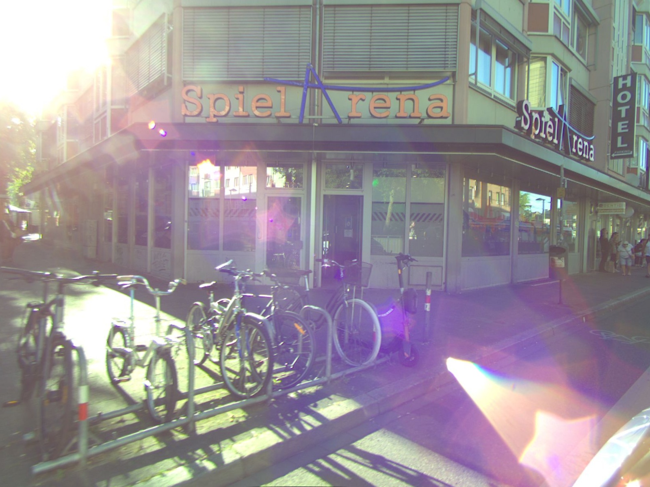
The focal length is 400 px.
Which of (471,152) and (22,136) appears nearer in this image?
(471,152)

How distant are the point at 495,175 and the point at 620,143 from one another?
298 inches

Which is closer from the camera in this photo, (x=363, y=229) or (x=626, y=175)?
(x=363, y=229)

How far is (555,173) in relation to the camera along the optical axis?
11.6m

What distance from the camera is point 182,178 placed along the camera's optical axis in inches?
380

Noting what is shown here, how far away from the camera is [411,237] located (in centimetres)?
975

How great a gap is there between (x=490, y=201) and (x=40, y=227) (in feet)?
84.4

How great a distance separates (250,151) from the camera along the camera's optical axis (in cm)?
885

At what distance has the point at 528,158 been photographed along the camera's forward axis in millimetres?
9854

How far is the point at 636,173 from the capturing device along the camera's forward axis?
2008cm

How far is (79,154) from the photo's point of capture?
12186 mm

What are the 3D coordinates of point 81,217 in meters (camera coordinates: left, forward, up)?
(10.56, 16.77, 1.09)

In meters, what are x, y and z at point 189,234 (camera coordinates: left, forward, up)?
(3.39, 9.82, 0.21)

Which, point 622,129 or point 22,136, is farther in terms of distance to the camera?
point 22,136

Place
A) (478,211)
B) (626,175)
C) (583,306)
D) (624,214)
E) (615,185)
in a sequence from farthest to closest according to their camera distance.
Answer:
1. (624,214)
2. (626,175)
3. (615,185)
4. (478,211)
5. (583,306)

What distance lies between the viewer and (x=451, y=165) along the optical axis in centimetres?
960

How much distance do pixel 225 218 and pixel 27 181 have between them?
17.3 m

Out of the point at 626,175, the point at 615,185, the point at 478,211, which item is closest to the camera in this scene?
the point at 478,211

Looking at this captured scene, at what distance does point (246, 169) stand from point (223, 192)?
4.86 feet

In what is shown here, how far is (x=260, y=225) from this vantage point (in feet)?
31.9

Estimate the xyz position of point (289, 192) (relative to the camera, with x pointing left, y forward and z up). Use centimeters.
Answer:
(88, 971, 118)

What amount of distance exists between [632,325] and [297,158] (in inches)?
284

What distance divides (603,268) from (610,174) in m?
5.31
